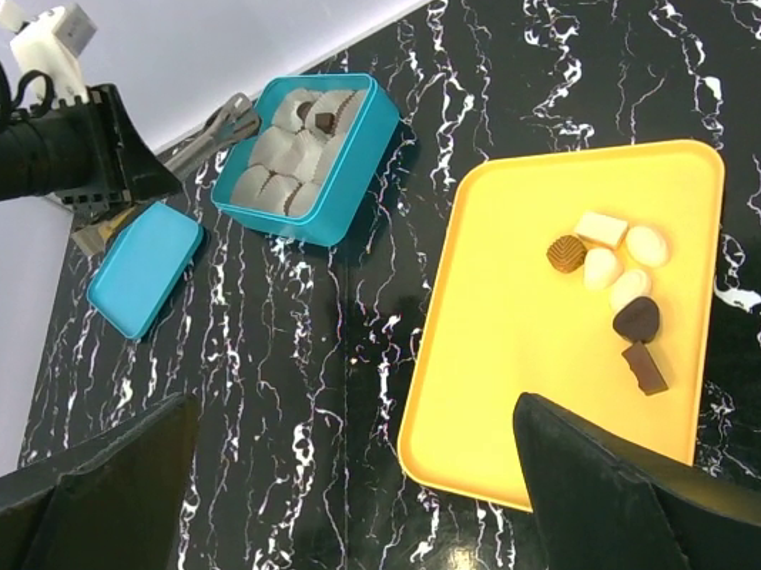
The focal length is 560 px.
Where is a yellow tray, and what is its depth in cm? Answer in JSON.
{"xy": [515, 328], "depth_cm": 47.1}
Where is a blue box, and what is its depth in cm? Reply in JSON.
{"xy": [324, 225], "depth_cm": 59.6}
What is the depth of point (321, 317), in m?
0.60
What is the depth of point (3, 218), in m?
0.95
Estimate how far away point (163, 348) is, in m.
0.73
